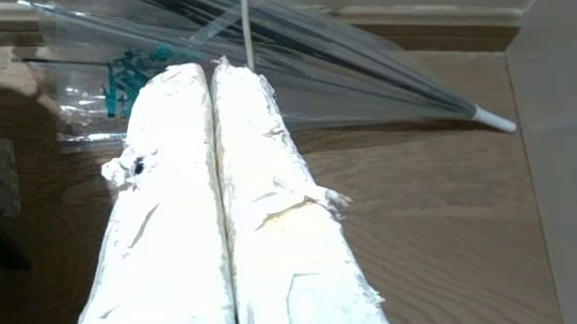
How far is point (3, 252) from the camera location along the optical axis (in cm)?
64.5

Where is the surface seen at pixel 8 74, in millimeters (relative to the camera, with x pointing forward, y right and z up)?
(806, -370, 115)

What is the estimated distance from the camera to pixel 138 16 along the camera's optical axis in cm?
68.3

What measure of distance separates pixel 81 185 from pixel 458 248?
0.45 metres

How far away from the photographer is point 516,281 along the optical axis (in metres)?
0.80

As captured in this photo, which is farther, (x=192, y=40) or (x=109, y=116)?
(x=109, y=116)

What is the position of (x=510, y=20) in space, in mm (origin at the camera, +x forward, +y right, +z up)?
(866, 267, 177)

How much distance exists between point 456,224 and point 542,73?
0.656ft

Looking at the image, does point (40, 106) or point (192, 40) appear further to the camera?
point (40, 106)

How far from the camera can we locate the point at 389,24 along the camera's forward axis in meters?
0.86

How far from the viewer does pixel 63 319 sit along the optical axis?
0.71 metres

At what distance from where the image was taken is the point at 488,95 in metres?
0.89

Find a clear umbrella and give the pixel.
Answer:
(209, 12)

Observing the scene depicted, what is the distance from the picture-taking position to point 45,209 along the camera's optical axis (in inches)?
29.41

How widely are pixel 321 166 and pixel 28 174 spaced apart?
36.1 cm

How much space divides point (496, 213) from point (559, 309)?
0.12 meters

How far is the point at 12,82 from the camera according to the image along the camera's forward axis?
31.62 inches
